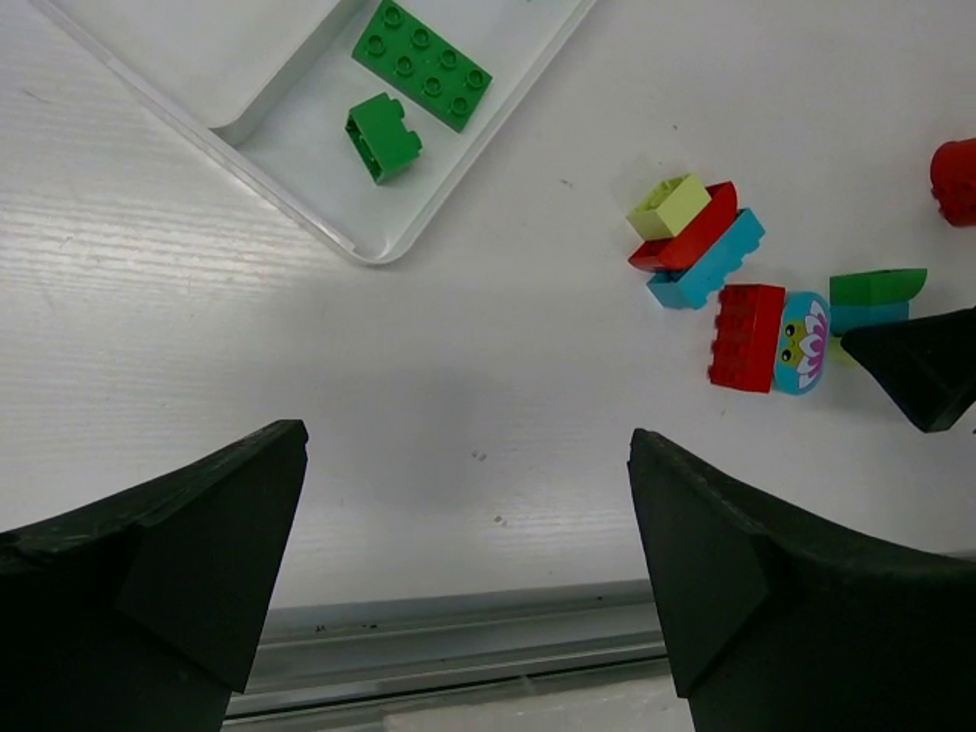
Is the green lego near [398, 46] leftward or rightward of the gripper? The answer is left.
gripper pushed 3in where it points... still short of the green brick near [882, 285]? Yes
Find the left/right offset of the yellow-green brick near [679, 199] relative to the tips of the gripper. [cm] That's 10.8cm to the right.
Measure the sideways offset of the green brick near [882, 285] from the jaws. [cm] For the green brick near [882, 285]: 25.1cm to the right.
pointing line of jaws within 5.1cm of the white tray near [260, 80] No
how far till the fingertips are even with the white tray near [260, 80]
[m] Close to 0.199m.
